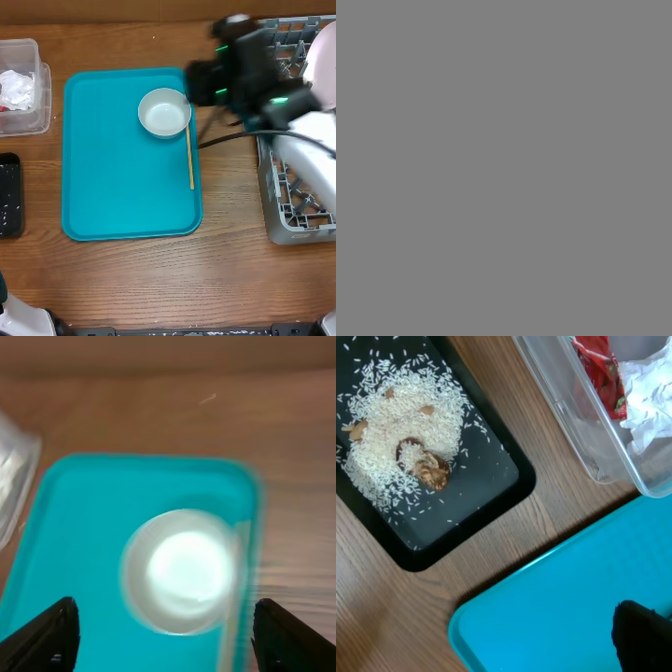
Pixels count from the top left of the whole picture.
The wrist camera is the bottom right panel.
Operator: how far left or right do the fingers have to go to be in line with the tub at (591, 439)
Robot: 14.1 cm to the right
Operator: find the forward offset of the tub at (591, 439) from the fingertips along the approach axis
Robot: about 28.4 cm
Operator: Side of the teal tray at (591, 588) with respect to the end effector: left or right?
Robot: right
Operator: remaining gripper advance to the teal tray at (591, 588)?
Robot: about 24.5 cm
